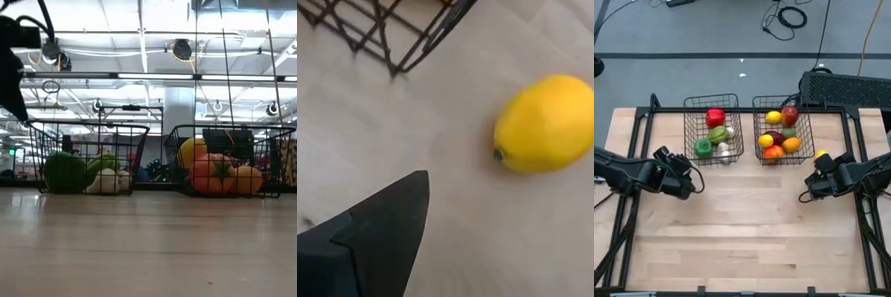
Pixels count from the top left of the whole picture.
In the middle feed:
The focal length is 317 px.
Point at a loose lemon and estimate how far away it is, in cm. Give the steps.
Pixel: (548, 124)
Opposite edges: (527, 88), (566, 166)
Size in the image = sqrt((566 - 527)^2 + (166 - 88)^2) = 87 px
True size: about 4.6 cm
Distance from the camera = focal length * true size / size in the image = 317 * 4.6 / 87 = 16.8 cm
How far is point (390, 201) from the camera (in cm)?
8.0
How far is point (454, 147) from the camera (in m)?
0.183
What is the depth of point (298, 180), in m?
0.154
